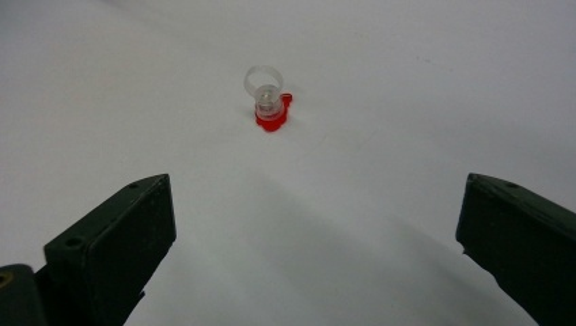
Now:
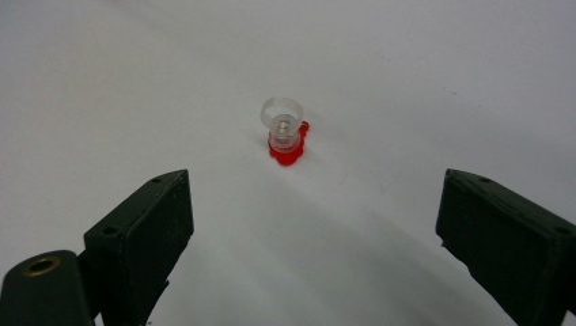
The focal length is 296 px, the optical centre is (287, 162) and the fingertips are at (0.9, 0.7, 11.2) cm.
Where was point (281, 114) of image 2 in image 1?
[264, 85]
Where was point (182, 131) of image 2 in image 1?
[178, 110]
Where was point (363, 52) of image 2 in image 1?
[342, 32]
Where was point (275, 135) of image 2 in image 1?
[259, 103]
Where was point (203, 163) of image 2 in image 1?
[195, 135]
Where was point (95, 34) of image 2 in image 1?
[102, 37]
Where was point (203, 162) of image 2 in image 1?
[195, 134]
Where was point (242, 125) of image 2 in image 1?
[232, 101]
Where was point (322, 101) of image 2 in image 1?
[304, 75]
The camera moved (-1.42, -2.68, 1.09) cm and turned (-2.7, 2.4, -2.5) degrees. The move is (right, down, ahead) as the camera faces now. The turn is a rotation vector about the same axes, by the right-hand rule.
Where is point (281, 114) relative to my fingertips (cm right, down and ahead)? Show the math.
In image 1: (264, 85)
Lens distortion: small
Corrected for the turn = (264, 85) rotated by (2.7, -2.4, 2.5) degrees = (255, 68)
Parallax in y = 68 - 114 = -46 px
Pixels from centre = 68 - 162 = -94 px
Depth = (focal length * move down - pixels from centre * move ahead) / parallax = (296 * (-2.68) - (-94) * 1.09) / (-46) = (-793.28 - (-102.46)) / (-46) = -690.82 / (-46) = 15.0 cm
Right of the camera = (x - centre x) * depth / focal length = (281 - 287) * 15.0 / 296 = -0.3 cm
Down from the camera = (y - centre y) * depth / focal length = (114 - 162) * 15.0 / 296 = -2.4 cm
Offset = (right, down, depth) - fingertips = (-0.3, -2.4, 15.0) - (0.9, 0.7, 11.2) = (-1.2, -3.1, 3.8) cm
Between the fingers? no
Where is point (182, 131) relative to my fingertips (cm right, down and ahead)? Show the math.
In image 1: (178, 110)
Lens distortion: small
Corrected for the turn = (178, 110) rotated by (2.7, -2.4, 2.5) degrees = (165, 89)
Parallax in y = 89 - 131 = -42 px
Pixels from centre = 89 - 162 = -73 px
Depth = (focal length * move down - pixels from centre * move ahead) / parallax = (296 * (-2.68) - (-73) * 1.09) / (-42) = (-793.28 - (-79.57)) / (-42) = -713.71 / (-42) = 17.0 cm
Right of the camera = (x - centre x) * depth / focal length = (182 - 287) * 17.0 / 296 = -6.0 cm
Down from the camera = (y - centre y) * depth / focal length = (131 - 162) * 17.0 / 296 = -1.8 cm
Offset = (right, down, depth) - fingertips = (-6.0, -1.8, 17.0) - (0.9, 0.7, 11.2) = (-6.9, -2.5, 5.8) cm
Between the fingers? no
